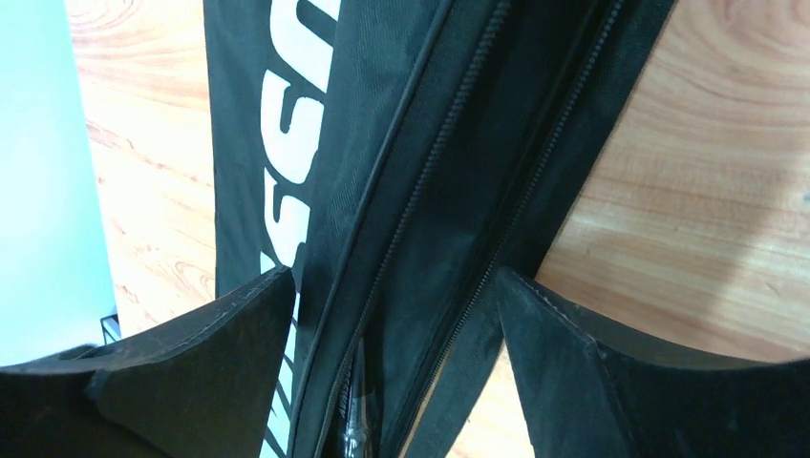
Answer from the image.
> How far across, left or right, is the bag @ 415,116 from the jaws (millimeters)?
right 10
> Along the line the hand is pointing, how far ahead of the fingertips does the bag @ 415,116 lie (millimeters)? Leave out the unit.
14
